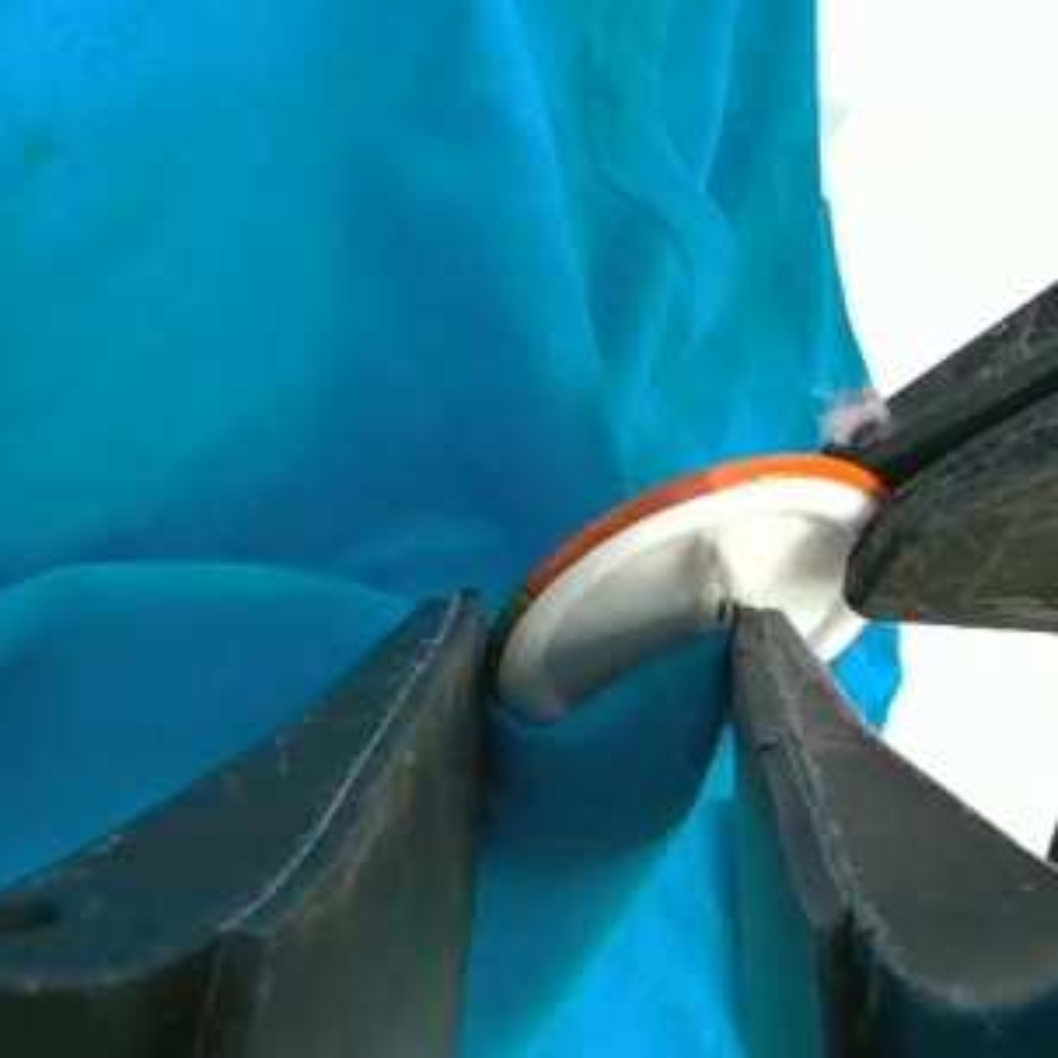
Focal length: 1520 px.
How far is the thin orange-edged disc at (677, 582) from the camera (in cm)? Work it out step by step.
Actual span ~ 3.4 cm
Opposite edges: (503, 621), (855, 543)
Span in pixels = sqrt((855 - 503)**2 + (621 - 543)**2) = 361 px
Distance = focal length * actual span / span in pixels = 1520 * 3.4 / 361 = 14.3 cm
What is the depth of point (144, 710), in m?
0.179
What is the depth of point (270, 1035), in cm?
6.5
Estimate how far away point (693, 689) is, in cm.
14.8
